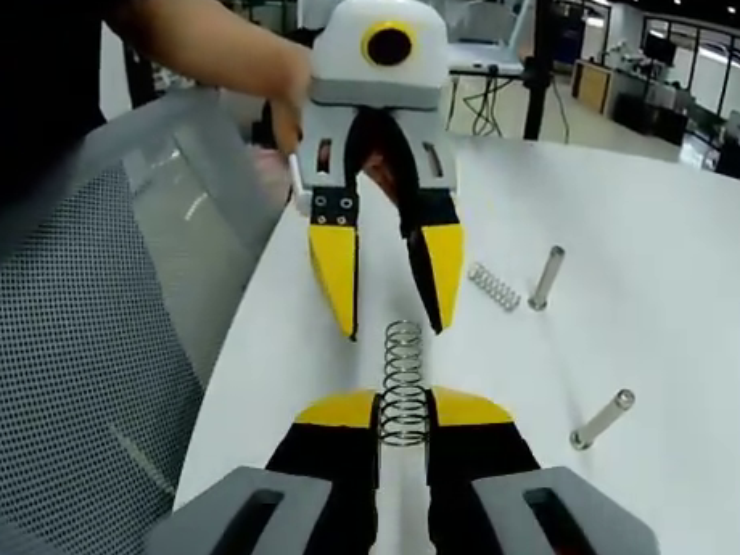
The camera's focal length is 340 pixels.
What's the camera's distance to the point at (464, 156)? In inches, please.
roughly 19.6 inches
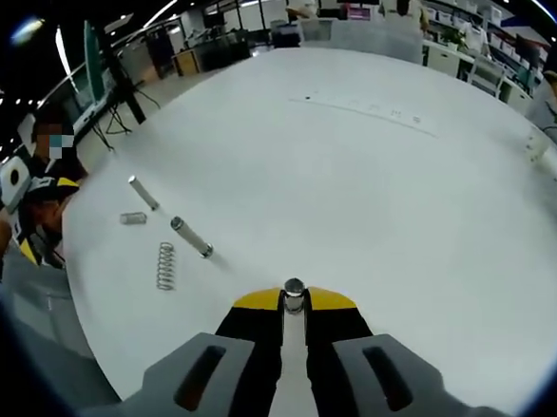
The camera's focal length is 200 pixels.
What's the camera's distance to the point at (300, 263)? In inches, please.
roughly 6.9 inches
